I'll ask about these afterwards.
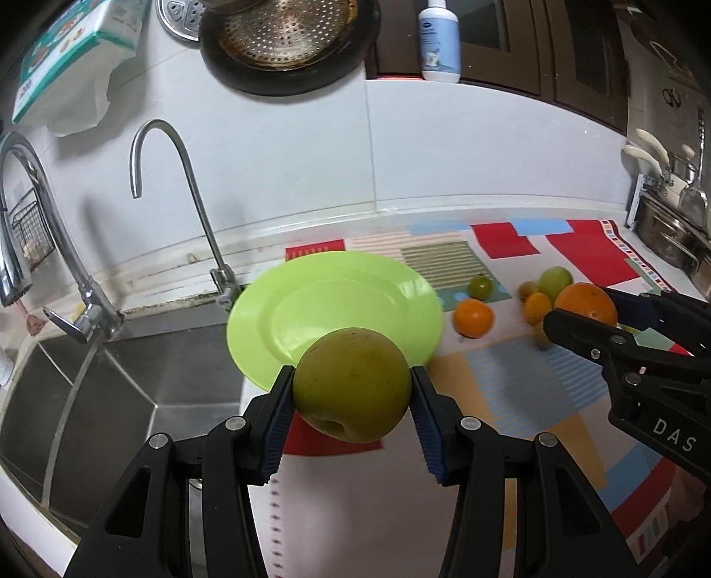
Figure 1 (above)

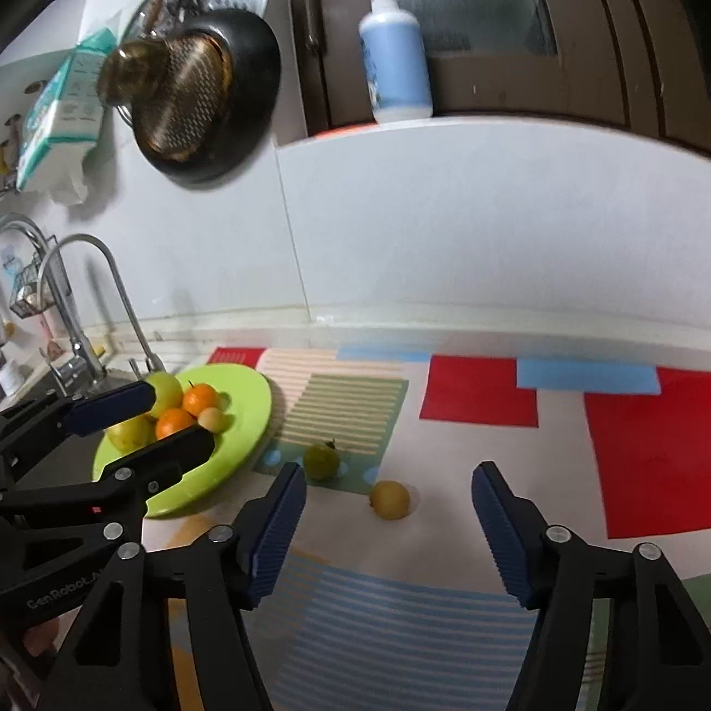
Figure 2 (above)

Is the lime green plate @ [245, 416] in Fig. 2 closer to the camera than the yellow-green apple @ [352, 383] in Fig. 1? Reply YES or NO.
NO
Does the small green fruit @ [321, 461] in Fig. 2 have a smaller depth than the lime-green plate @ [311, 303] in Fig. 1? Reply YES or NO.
YES
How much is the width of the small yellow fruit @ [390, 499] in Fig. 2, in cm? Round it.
3 centimeters
